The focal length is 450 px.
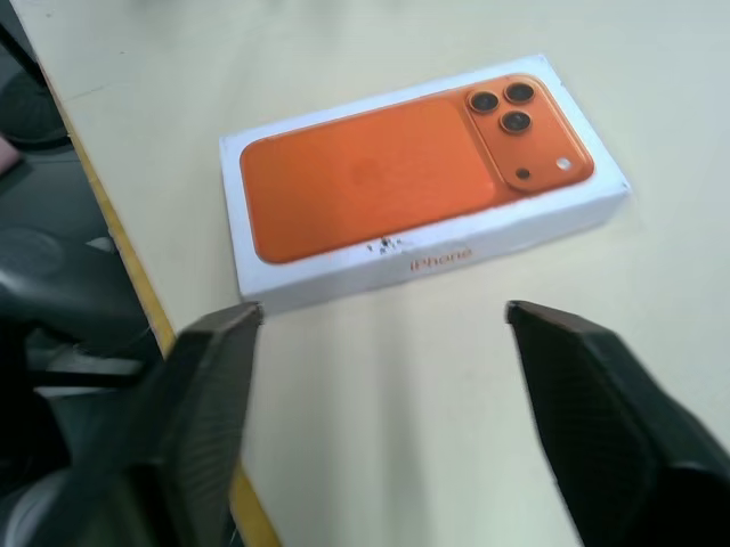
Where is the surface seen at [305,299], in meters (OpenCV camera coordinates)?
(-0.024, 0.011, 0.197)

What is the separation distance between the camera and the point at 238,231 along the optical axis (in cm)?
19.4

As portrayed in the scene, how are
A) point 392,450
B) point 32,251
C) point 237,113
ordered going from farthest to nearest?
point 32,251 → point 237,113 → point 392,450

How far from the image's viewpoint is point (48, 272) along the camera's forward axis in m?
0.38

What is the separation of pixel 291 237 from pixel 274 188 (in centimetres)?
2.8

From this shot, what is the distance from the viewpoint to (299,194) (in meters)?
0.20

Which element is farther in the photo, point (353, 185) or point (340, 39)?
point (340, 39)

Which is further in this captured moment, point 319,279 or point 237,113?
point 237,113

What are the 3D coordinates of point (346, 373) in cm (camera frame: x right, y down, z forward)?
(-0.6, 4.4, 19.5)

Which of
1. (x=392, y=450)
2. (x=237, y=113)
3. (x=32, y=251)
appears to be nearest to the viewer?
(x=392, y=450)

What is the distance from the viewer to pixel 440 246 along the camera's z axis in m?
0.19

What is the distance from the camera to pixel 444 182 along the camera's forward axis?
0.20 meters

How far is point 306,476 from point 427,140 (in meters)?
0.15

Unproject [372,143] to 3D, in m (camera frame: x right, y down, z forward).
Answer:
(0.006, -0.060, 0.209)

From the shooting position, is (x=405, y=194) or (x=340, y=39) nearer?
(x=405, y=194)

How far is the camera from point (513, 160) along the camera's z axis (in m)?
0.20

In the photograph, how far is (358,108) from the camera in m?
0.22

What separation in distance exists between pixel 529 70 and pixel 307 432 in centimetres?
20.1

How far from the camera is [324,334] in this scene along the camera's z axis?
0.20 m

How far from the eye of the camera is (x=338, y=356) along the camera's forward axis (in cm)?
19.9

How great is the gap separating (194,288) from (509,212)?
15.0 centimetres
